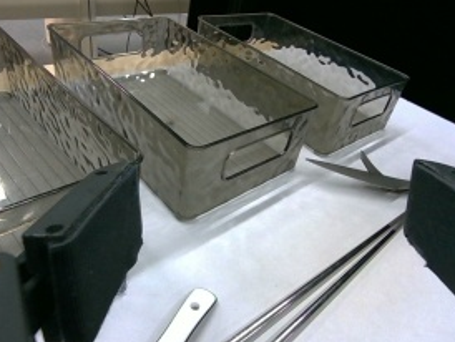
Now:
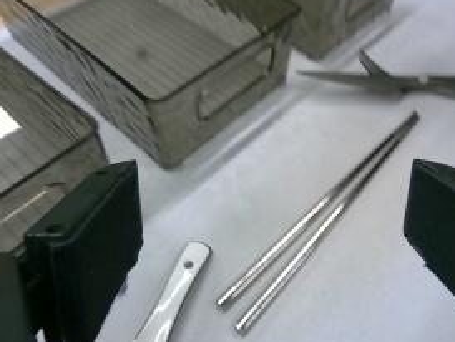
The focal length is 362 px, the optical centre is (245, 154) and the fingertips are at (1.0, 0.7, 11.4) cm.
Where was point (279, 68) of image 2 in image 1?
[292, 154]
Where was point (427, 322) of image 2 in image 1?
out of view
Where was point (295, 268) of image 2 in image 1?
[297, 330]
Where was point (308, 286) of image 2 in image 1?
out of view
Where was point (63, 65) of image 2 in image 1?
[105, 115]
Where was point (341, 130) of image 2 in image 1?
[343, 214]
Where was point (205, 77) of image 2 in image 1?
[236, 138]
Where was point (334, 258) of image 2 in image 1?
[335, 326]
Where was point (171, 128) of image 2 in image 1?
[198, 180]
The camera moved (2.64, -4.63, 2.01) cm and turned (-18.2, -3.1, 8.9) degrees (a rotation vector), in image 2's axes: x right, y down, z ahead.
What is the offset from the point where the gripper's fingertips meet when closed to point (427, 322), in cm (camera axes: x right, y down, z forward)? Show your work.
Match in image 1: out of view, so can't triangulate
Depth by eye ~ 22.0 cm
Right of the camera ~ 11.2 cm
Down from the camera ~ 10.4 cm
Offset = (right, down, depth) - fingertips = (11.2, 10.4, 22.0) - (1.0, 0.7, 11.4) = (10.2, 9.7, 10.6) cm
Would the fingertips close on that exact spot? no
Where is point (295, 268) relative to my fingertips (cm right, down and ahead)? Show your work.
Match in image 1: (297, 330)
Lens distortion: small
With the camera's turn undone = (297, 330) rotated by (18.2, 3.1, -8.9) degrees = (328, 194)
Parallax in y = 194 - 268 = -74 px
Pixels from centre = 194 - 154 = 40 px
Depth = (focal length * move down - pixels from centre * move ahead) / parallax = (362 * (-4.63) - 40 * 2.01) / (-74) = (-1676.06 - 80.4) / (-74) = -1756.46 / (-74) = 23.7 cm
Right of the camera = (x - centre x) * depth / focal length = (295 - 245) * 23.7 / 362 = 3.3 cm
Down from the camera = (y - centre y) * depth / focal length = (268 - 154) * 23.7 / 362 = 7.5 cm
Offset = (right, down, depth) - fingertips = (3.3, 7.5, 23.7) - (1.0, 0.7, 11.4) = (2.3, 6.8, 12.3) cm
Would the fingertips close on that exact spot? no
